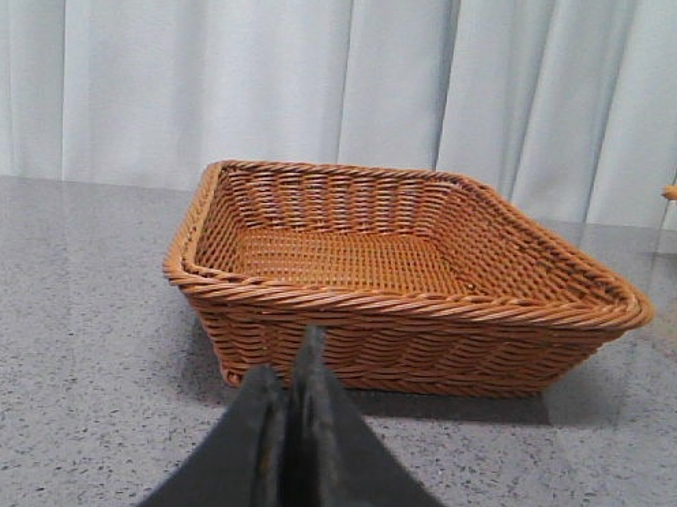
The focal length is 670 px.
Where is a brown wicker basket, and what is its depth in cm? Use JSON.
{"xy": [402, 314], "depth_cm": 30.0}
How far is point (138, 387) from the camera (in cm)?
33.8
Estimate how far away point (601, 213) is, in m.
0.802
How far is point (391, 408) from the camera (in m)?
0.339
